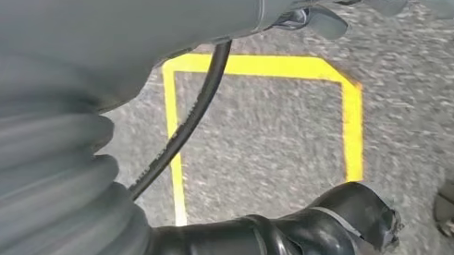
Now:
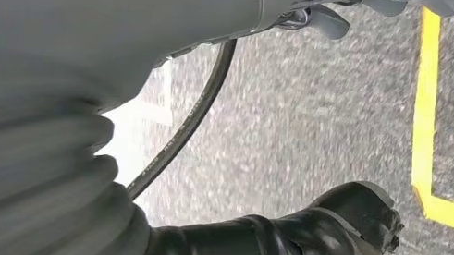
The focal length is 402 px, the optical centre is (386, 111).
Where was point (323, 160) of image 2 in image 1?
[257, 161]
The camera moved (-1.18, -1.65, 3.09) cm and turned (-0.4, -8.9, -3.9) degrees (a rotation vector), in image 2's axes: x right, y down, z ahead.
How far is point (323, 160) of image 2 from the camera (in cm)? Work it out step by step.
In image 1: (257, 161)
Lens distortion: small
With the camera's turn undone = (257, 161) rotated by (0.4, 8.9, 3.9) degrees = (320, 150)
Disparity in y = 150 - 160 = -10 px
Pixels from centre = 150 - 111 = 39 px
Depth = (focal length * move down - pixels from centre * move ahead) / disparity = (402 * (-1.65) - 39 * 3.09) / (-10) = (-663.3 - 120.51) / (-10) = -783.81 / (-10) = 78.4 cm
